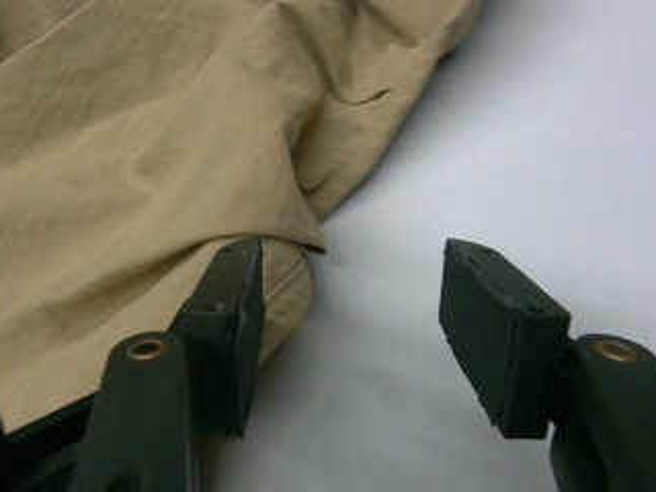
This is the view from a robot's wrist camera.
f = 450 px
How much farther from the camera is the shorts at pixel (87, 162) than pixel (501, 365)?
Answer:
By about 13.6 cm.
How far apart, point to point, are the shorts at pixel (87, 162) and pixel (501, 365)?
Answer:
roughly 20.8 cm
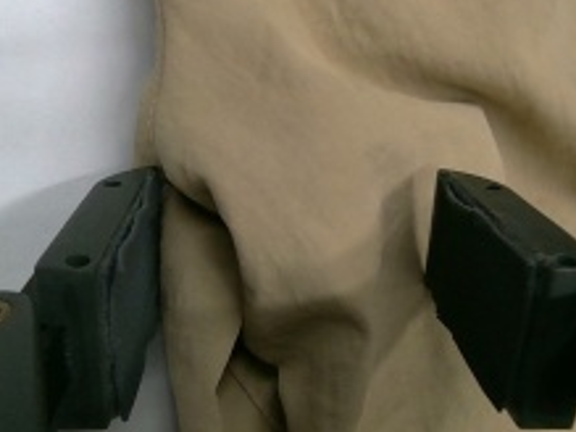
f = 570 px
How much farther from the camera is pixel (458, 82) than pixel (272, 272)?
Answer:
By about 5.9 cm.
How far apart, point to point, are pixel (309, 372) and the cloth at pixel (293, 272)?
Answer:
roughly 1.8 cm
